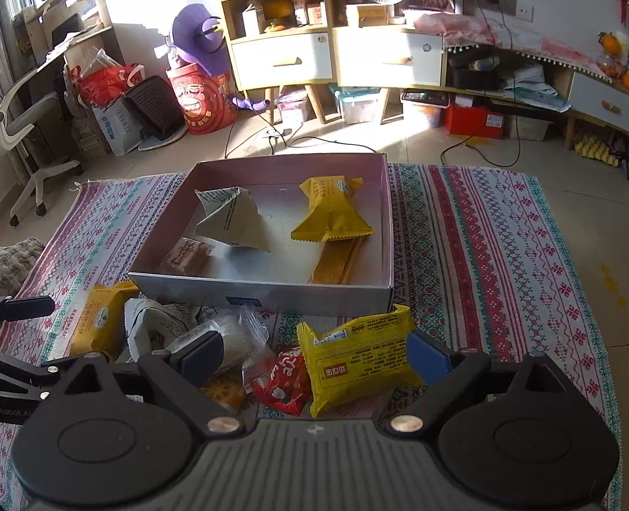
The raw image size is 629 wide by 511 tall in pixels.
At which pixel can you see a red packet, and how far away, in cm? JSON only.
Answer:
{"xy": [284, 379], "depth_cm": 20.3}

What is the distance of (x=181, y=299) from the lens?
0.931 feet

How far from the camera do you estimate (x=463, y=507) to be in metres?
0.032

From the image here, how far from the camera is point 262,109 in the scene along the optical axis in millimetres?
1165

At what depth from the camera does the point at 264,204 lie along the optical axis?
38.1cm

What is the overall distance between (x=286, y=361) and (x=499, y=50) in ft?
3.803

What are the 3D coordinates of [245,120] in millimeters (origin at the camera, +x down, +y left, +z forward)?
(-609, 310, 1283)

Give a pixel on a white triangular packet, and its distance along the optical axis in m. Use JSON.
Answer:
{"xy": [230, 220], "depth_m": 0.299}

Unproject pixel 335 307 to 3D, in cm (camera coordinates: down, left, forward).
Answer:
(4.3, -1.8, 25.4)

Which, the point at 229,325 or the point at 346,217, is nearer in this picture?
the point at 229,325

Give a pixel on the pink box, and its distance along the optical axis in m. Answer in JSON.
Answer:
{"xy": [259, 300], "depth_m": 0.259}

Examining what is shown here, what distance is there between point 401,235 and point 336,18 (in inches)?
38.33

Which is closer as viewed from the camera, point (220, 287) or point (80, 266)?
point (220, 287)

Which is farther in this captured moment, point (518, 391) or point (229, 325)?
point (229, 325)

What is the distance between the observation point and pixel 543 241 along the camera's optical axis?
0.293 m

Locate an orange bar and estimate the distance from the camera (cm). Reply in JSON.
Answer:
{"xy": [338, 262], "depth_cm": 28.9}

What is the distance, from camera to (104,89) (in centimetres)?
107.9

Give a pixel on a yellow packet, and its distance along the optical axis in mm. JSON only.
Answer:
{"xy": [359, 358], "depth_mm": 181}

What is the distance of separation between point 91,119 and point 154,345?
161.7 cm

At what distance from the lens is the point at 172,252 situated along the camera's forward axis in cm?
31.1

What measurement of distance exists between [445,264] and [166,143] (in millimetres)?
1385

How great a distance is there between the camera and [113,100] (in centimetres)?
111.0
